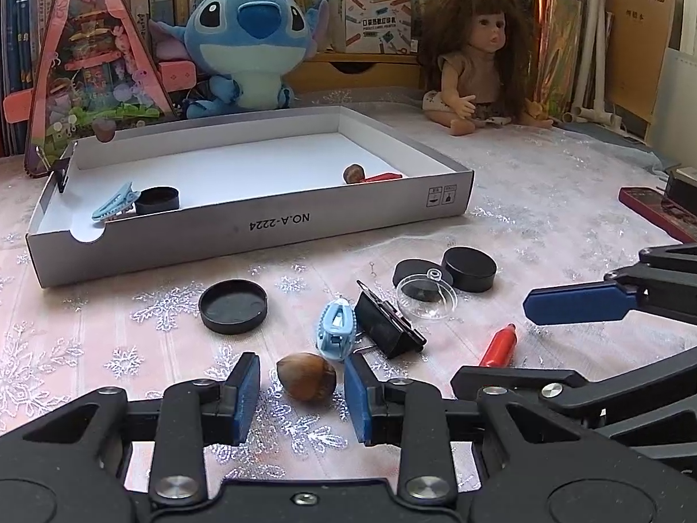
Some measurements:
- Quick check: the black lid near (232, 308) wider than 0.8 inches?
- Yes
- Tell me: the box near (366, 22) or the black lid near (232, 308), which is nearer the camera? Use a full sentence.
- The nearer to the camera, of the box near (366, 22) and the black lid near (232, 308), is the black lid.
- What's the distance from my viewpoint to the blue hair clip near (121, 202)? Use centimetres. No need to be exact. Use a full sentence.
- The blue hair clip near (121, 202) is at a depth of 28 centimetres.
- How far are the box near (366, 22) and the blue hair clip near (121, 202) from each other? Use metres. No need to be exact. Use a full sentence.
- The box near (366, 22) and the blue hair clip near (121, 202) are 0.47 metres apart.
